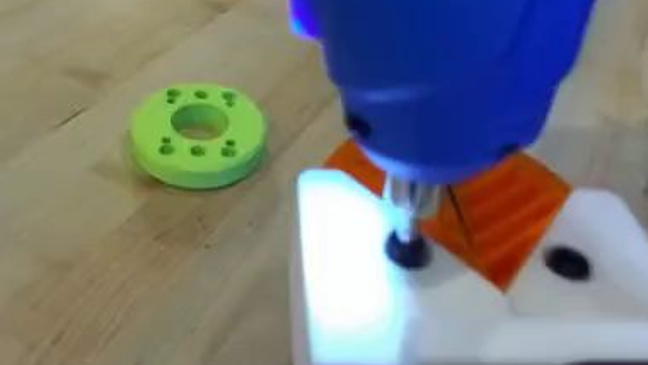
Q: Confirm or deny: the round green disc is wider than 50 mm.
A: yes
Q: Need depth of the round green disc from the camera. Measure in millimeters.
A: approximately 426 mm
